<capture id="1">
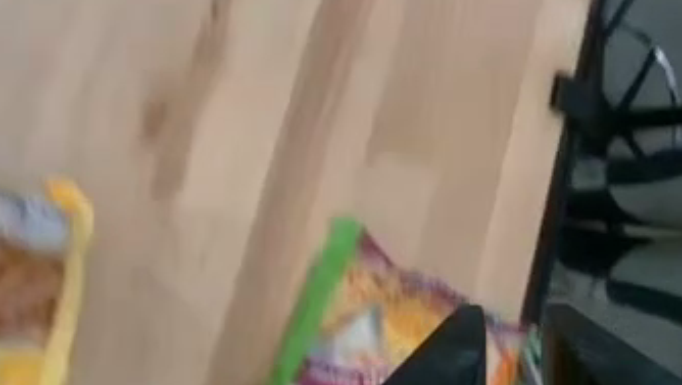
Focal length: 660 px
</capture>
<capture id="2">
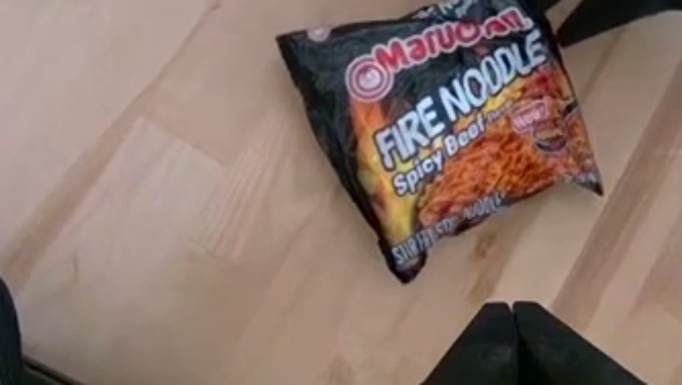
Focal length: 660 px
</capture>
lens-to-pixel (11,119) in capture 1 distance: 26.3 cm
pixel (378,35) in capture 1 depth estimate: 34.2 cm
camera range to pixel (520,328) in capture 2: 8.7 cm
